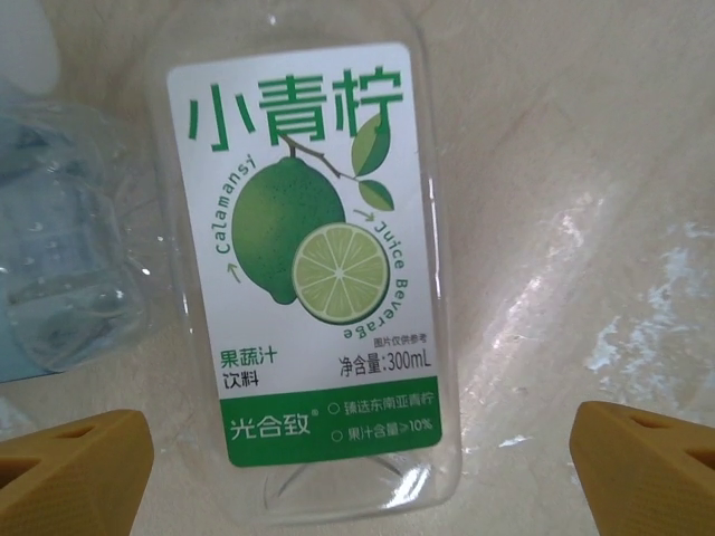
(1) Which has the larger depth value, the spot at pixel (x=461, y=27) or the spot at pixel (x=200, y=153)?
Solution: the spot at pixel (x=461, y=27)
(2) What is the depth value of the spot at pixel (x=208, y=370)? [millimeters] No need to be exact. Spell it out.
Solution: one hundred four millimetres
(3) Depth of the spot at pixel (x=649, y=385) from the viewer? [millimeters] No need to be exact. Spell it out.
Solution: one hundred fifty millimetres
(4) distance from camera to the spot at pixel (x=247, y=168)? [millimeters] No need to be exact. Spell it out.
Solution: ninety-four millimetres
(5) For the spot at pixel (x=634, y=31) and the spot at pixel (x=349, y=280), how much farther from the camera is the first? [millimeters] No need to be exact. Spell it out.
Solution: thirty-four millimetres
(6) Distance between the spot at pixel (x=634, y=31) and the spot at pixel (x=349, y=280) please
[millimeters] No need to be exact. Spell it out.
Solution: one hundred twenty-one millimetres
